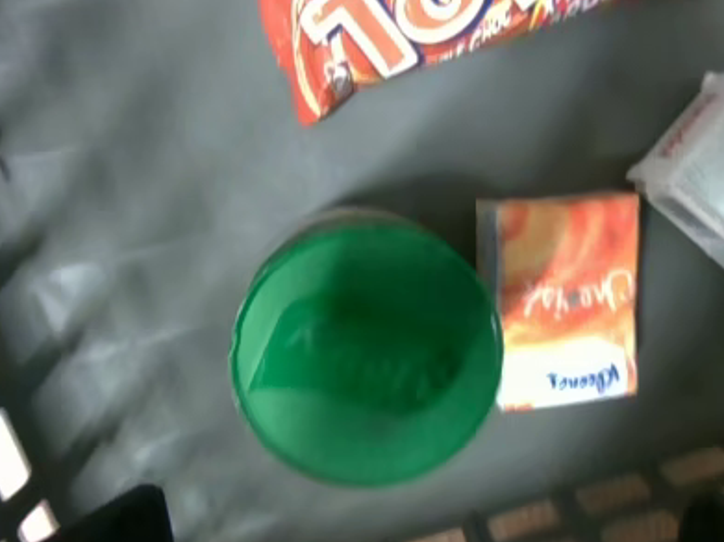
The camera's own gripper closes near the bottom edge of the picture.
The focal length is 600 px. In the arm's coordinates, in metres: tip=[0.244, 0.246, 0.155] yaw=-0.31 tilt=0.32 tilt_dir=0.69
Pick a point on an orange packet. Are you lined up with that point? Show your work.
Orange packet: at (558, 243)
Where the gripper would land: (384, 419)
Error right in the picture ≈ 0.069 m
Error up in the picture ≈ 0.034 m
Picture right, in the arm's axes = (cos(yaw), sin(yaw)) = (cos(-0.31), sin(-0.31)) = (0.952, -0.305)
Picture up, in the arm's axes = (-sin(yaw), cos(yaw)) = (0.305, 0.952)
Move = error right × picture right + error up × picture up = 0.069 × (0.952, -0.305) + 0.034 × (0.305, 0.952) = (0.076, 0.011) m
Goal = tip + move = (0.244, 0.246) + (0.076, 0.011) = (0.320, 0.257) m
Length of the move = √(0.076² + 0.011²) = 0.077 m
Lined up (within 0.02 m)? 0.077 ≥ 0.02, so no
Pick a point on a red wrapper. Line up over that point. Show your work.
Red wrapper: at (362, 28)
Where the gripper would land: (384, 419)
Error right in the picture ≈ 0.001 m
Error up in the picture ≈ 0.101 m
Picture right, in the arm's axes = (cos(yaw), sin(yaw)) = (cos(-0.31), sin(-0.31)) = (0.952, -0.305)
Picture up, in the arm's axes = (-sin(yaw), cos(yaw)) = (0.305, 0.952)
Move = error right × picture right + error up × picture up = 0.001 × (0.952, -0.305) + 0.101 × (0.305, 0.952) = (0.032, 0.096) m
Goal = tip + move = (0.244, 0.246) + (0.032, 0.096) = (0.276, 0.342) m
Length of the move = √(0.032² + 0.096²) = 0.101 m
Lined up already (within 0.02 m)? 0.101 ≥ 0.02, so no
